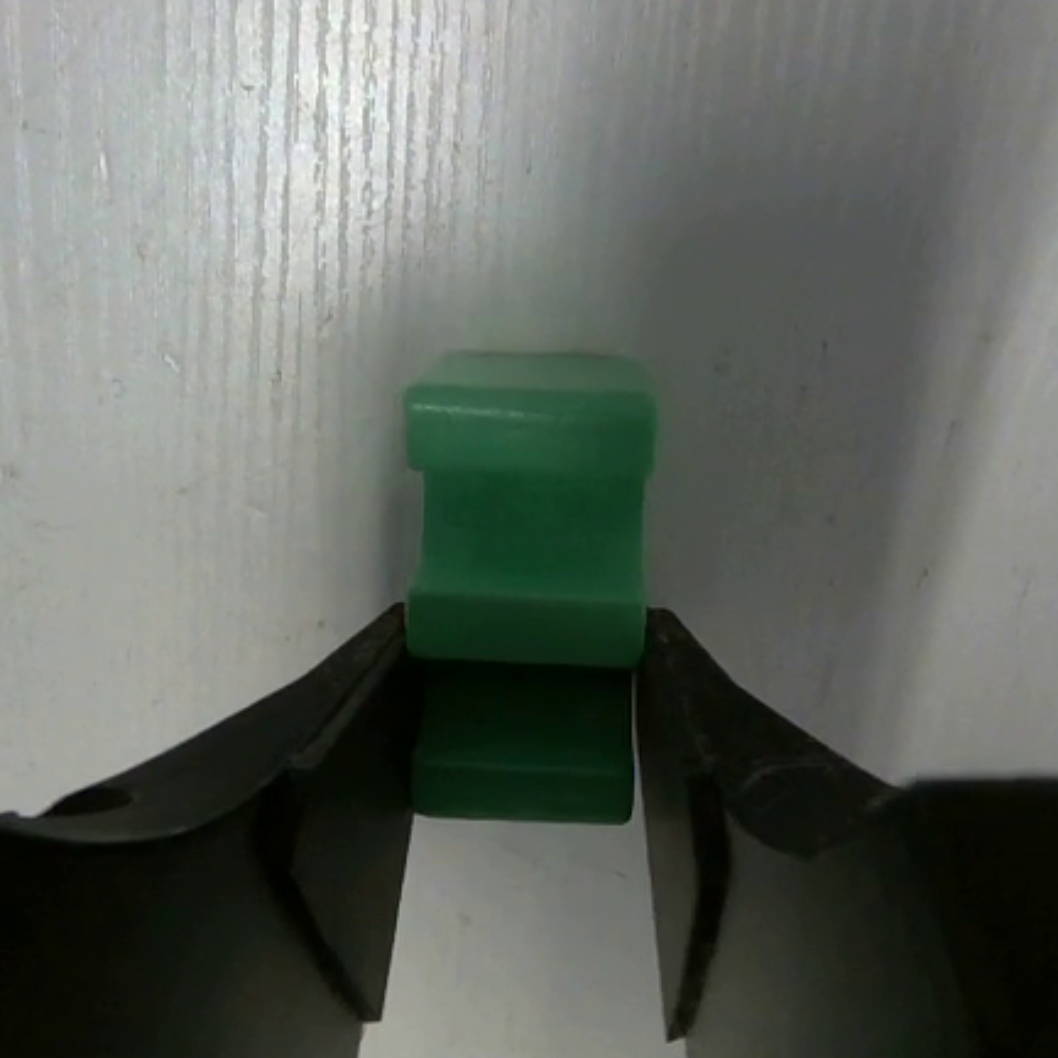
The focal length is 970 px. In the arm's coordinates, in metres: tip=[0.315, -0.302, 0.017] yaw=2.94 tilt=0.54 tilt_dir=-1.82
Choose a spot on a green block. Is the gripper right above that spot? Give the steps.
Green block: at (520, 743)
Spot straight below the gripper: (530, 629)
Error right in the image: about 0.000 m
Error up in the image: about -0.003 m
Image right, in the arm's axes = (cos(yaw), sin(yaw)) = (cos(2.94), sin(2.94)) = (-0.980, 0.200)
Image up, in the arm's axes = (-sin(yaw), cos(yaw)) = (-0.200, -0.980)
Move = error right * image right + error up * image up = 0.000 * (-0.980, 0.200) + (-0.003) * (-0.200, -0.980) = (0.001, 0.003) m
Target = tip + move = (0.315, -0.302) + (0.001, 0.003) = (0.316, -0.299) m
Distance to move = sqrt(0.001^2 + 0.003^2) = 0.003 m
Lined up (within 0.02 m)? 0.003 < 0.02, so yes
